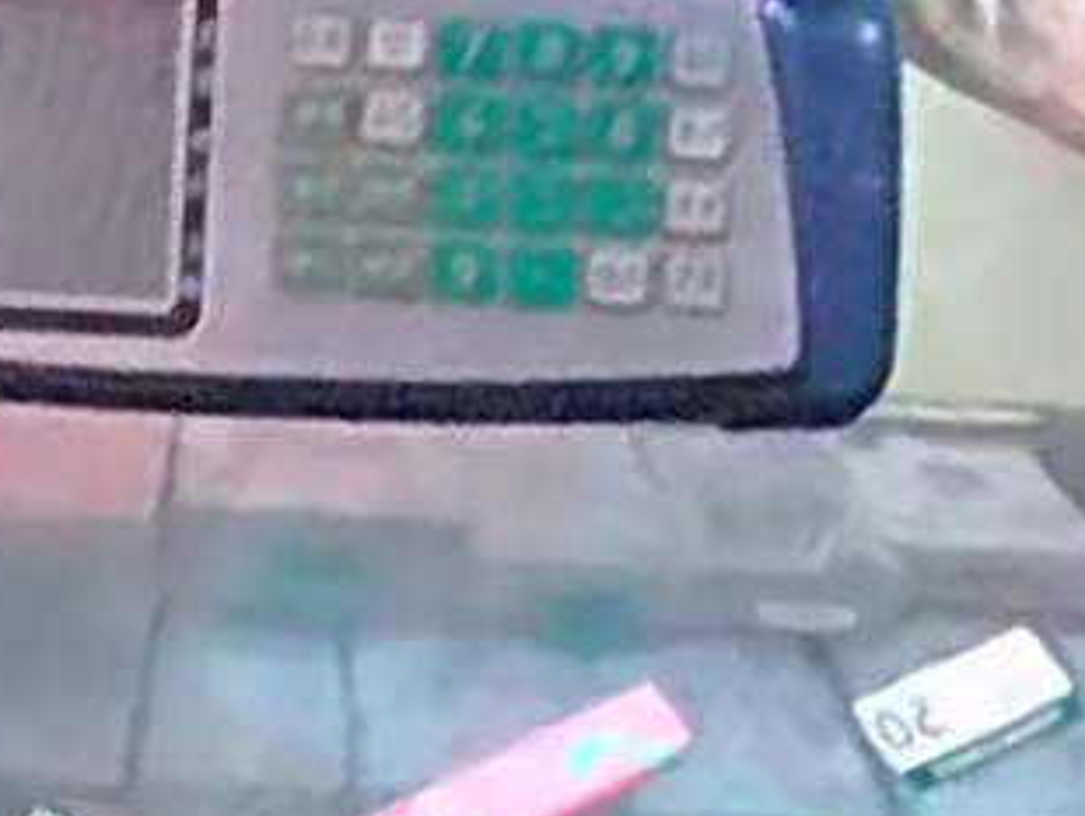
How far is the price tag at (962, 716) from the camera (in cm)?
61.1
